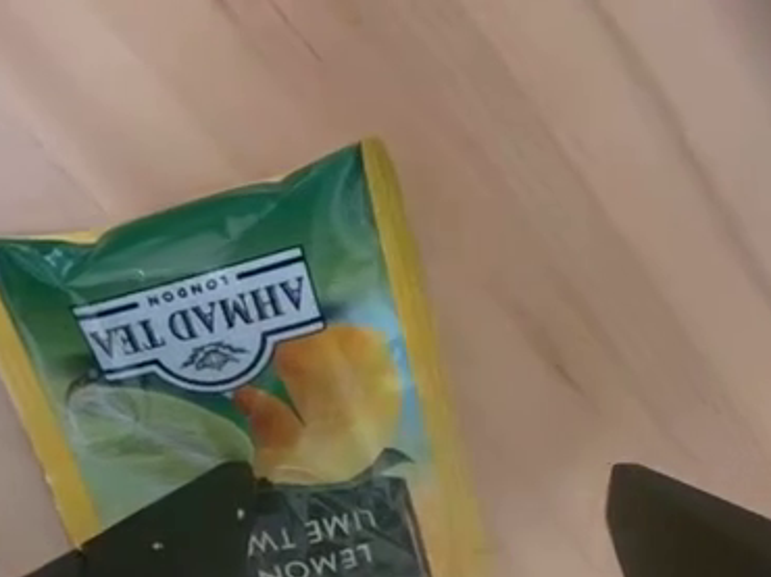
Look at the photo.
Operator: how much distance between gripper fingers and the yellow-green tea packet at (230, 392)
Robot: 1.5 inches.
